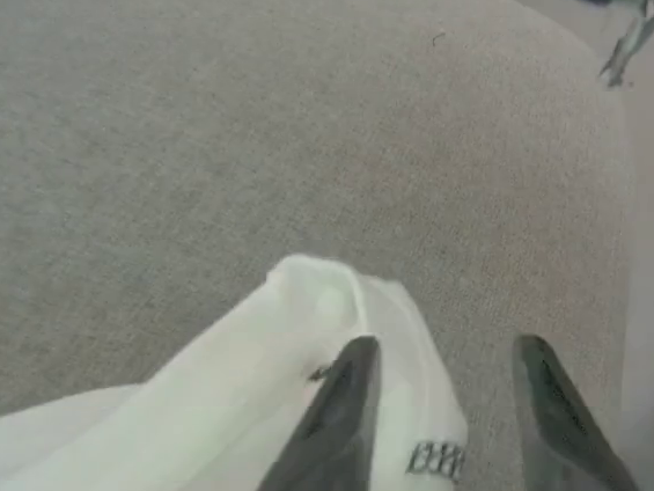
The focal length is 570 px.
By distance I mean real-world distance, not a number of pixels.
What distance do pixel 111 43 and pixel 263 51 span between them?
0.210 feet

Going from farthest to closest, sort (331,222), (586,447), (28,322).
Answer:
(331,222), (28,322), (586,447)

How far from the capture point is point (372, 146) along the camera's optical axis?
251 millimetres

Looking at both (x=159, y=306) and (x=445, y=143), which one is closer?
(x=159, y=306)

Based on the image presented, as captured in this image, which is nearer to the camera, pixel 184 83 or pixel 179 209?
pixel 179 209

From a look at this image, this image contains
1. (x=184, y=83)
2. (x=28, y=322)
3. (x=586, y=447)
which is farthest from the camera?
(x=184, y=83)

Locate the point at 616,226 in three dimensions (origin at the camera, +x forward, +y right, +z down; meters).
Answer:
(0.236, 0.128, -0.009)

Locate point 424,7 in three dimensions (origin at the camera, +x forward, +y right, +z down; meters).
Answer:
(0.345, 0.058, -0.144)

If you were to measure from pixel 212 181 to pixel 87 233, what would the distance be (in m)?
0.045

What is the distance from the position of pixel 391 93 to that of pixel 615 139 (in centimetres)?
12.0

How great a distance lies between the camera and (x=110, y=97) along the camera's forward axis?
253 mm

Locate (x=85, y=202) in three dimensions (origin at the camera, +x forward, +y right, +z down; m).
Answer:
(0.214, -0.079, -0.014)

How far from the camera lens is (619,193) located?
0.823 ft

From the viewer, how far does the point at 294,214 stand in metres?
0.220

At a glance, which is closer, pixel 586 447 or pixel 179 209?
pixel 586 447

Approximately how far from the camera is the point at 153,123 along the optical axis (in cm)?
24.5

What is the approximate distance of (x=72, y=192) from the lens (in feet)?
0.710

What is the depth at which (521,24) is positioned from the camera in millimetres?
347

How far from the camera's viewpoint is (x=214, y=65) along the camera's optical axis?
27.7 centimetres

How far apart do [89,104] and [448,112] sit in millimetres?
150

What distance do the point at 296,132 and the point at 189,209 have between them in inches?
2.37

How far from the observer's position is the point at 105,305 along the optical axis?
0.619 ft

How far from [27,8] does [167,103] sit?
0.095 metres
